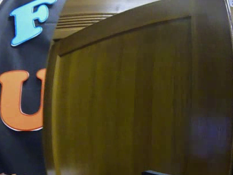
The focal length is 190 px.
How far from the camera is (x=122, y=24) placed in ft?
0.652

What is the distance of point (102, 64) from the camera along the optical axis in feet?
0.693

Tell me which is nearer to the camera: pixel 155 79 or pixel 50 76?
pixel 155 79

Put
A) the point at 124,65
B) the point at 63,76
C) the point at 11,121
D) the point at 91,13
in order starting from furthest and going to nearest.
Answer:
the point at 11,121 > the point at 91,13 > the point at 63,76 > the point at 124,65

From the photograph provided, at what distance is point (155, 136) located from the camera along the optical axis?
0.490 ft

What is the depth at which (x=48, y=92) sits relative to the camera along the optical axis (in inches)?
11.13

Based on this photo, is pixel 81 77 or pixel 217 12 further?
pixel 81 77

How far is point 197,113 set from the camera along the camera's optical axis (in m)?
0.127

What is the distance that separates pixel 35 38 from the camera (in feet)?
2.603

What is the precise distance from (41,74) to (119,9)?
0.558 metres

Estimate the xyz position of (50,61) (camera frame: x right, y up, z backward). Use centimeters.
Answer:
(-11.2, 5.5, -29.6)

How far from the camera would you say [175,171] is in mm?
129

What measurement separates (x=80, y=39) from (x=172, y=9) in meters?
0.133

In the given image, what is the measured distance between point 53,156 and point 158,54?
22.5 centimetres

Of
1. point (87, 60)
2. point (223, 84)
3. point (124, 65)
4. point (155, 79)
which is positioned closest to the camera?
point (223, 84)

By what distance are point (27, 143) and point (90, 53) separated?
65.3 centimetres

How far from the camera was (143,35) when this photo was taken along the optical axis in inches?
7.02

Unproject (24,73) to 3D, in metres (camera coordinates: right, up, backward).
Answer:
(-0.415, 0.095, -0.755)

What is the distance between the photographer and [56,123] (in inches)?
10.45

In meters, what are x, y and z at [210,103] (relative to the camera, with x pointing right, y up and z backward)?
(0.068, -0.011, -0.122)

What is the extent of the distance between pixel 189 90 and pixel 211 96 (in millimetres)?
19

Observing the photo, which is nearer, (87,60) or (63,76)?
(87,60)

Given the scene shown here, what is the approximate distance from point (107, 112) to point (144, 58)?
74mm
